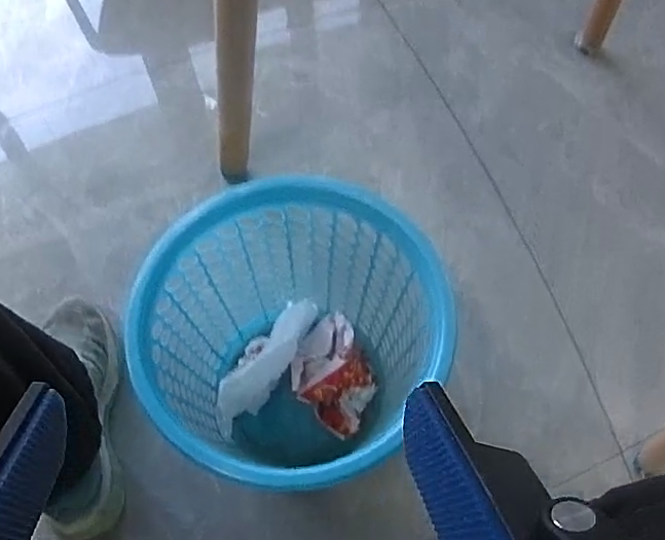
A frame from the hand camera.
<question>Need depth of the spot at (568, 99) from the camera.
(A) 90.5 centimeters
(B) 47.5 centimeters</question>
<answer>A</answer>
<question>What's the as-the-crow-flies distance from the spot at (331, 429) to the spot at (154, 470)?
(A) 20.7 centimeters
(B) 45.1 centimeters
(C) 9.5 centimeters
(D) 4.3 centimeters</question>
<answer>A</answer>
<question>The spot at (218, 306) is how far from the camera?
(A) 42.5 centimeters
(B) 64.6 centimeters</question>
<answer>B</answer>
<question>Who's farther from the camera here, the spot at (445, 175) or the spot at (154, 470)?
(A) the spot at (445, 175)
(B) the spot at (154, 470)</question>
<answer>A</answer>
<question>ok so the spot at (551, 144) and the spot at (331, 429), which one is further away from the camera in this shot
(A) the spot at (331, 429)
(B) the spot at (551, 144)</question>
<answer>B</answer>
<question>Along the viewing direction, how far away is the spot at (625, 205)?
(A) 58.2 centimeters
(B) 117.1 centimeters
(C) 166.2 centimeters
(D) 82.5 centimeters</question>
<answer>D</answer>
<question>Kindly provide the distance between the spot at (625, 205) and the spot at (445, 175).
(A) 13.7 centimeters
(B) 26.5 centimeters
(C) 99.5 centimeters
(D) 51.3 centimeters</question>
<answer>B</answer>
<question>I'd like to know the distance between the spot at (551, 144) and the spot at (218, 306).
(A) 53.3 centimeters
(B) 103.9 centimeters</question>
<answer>A</answer>
